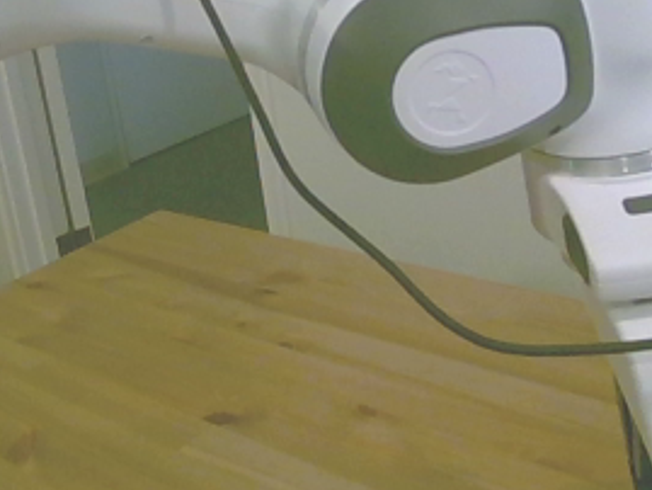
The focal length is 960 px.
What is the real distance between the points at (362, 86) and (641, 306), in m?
0.142
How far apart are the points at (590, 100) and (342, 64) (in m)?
0.105
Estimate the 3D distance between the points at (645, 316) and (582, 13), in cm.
12.1
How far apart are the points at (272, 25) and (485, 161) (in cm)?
14.2
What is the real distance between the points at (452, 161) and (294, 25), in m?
0.108
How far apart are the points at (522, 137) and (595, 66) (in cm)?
4.4
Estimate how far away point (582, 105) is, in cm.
38.1
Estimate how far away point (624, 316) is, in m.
0.377
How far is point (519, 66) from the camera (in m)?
0.365
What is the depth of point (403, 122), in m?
0.367
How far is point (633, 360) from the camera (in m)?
0.372
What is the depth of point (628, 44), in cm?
38.4
